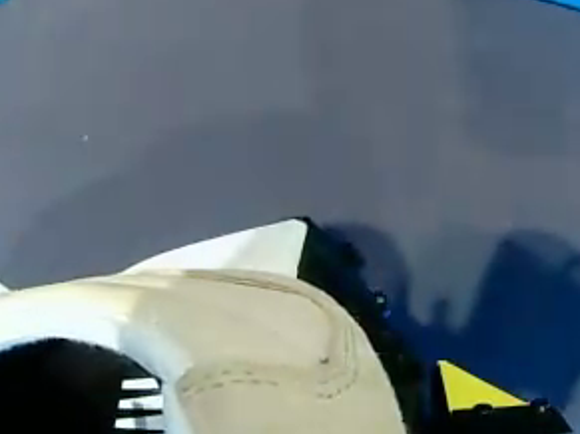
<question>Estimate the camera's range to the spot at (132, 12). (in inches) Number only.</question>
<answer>11.0</answer>
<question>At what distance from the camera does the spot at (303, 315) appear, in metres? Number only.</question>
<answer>0.091</answer>
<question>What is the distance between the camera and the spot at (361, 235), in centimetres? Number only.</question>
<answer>25.4</answer>
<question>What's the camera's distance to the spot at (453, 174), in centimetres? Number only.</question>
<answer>25.7</answer>
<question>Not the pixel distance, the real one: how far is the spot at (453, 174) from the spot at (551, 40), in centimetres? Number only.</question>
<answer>15.4</answer>
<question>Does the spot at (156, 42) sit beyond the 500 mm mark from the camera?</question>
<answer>No.</answer>
